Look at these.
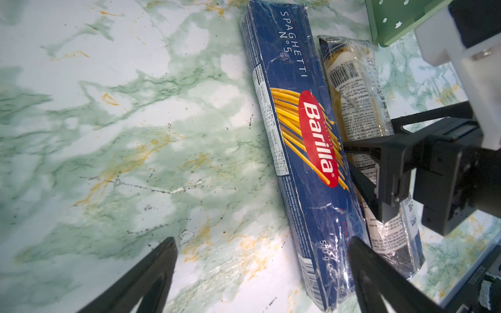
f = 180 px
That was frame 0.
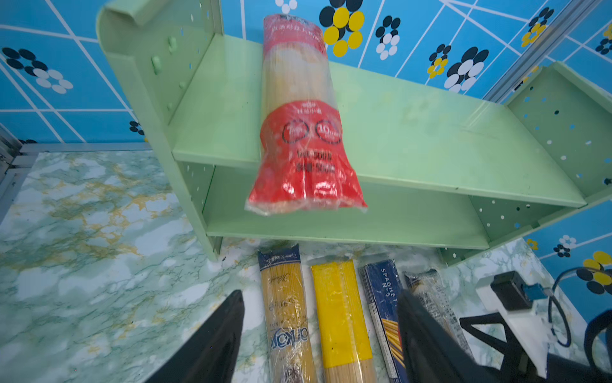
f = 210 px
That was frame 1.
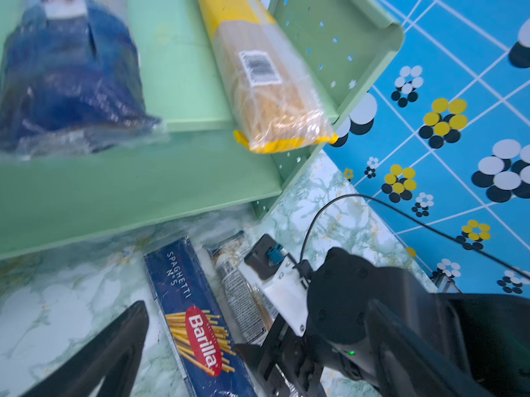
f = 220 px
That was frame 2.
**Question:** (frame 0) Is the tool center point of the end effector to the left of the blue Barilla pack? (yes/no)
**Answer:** Yes.

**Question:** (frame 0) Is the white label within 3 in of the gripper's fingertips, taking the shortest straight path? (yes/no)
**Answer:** No.

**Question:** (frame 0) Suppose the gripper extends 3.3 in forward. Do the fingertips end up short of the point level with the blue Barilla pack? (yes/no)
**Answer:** No.

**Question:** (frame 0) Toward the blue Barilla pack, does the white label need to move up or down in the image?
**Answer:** down

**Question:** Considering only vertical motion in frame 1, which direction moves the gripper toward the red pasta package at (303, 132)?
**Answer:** up

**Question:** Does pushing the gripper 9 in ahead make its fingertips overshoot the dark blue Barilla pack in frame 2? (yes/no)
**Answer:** Yes.

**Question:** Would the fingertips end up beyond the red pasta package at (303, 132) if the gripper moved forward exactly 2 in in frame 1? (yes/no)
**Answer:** No.

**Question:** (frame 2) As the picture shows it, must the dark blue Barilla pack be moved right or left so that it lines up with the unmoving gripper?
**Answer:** right

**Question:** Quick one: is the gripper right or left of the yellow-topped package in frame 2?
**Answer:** left

